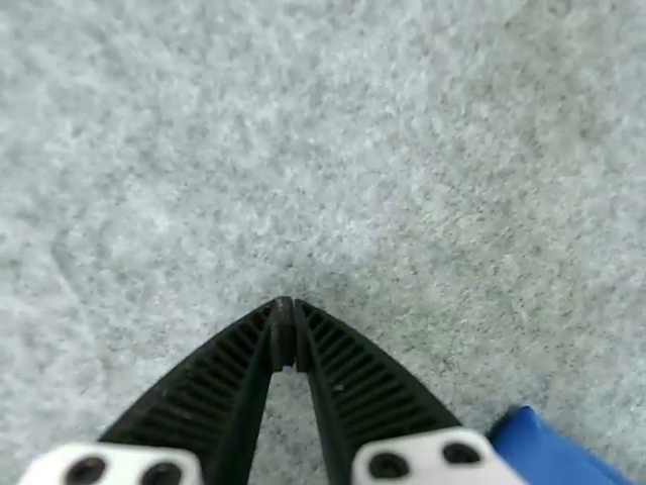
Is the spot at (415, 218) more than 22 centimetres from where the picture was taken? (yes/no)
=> no
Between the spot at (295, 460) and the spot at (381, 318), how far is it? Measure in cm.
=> approx. 4.9 centimetres
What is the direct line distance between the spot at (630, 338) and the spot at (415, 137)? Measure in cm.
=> approx. 9.5 centimetres
